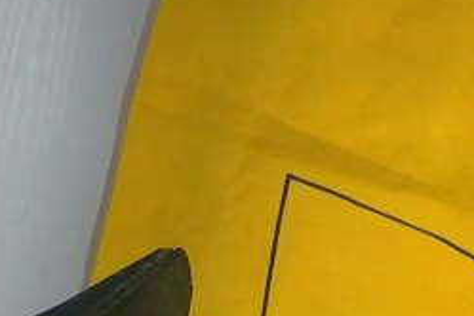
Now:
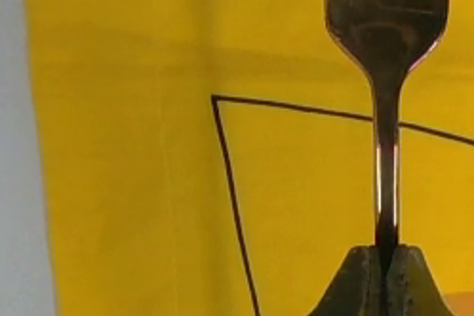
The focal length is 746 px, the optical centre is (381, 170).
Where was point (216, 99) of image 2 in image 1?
[289, 178]
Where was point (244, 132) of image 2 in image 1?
[303, 207]
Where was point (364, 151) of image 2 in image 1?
[395, 246]
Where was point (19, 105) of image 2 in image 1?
[107, 129]
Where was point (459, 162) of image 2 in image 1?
[467, 275]
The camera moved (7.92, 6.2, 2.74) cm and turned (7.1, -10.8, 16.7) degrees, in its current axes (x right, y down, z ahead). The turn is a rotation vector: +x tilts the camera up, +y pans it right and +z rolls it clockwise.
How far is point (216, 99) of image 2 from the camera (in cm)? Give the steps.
Same point in image 1: (289, 178)
Lens distortion: small
Corrected for the turn = (289, 178) rotated by (-7.1, 10.8, -16.7) degrees = (448, 276)
Shift in x = 448 - 216 = 232 px
Pixels from centre = 448 - 381 = 67 px
Depth = (focal length × move right - pixels from centre × move ahead) / shift = (746 × 7.92 - 67 × 2.74) / 232 = (5908.32 - 183.58) / 232 = 5724.74 / 232 = 24.7 cm
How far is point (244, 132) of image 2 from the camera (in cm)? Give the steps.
Same point in image 1: (303, 207)
Lens distortion: small
Corrected for the turn = (303, 207) rotated by (-7.1, 10.8, -16.7) degrees = (470, 300)
Shift in x = 470 - 244 = 226 px
Pixels from centre = 470 - 381 = 89 px
Depth = (focal length × move right - pixels from centre × move ahead) / shift = (746 × 7.92 - 89 × 2.74) / 226 = (5908.32 - 243.86) / 226 = 5664.46 / 226 = 25.1 cm
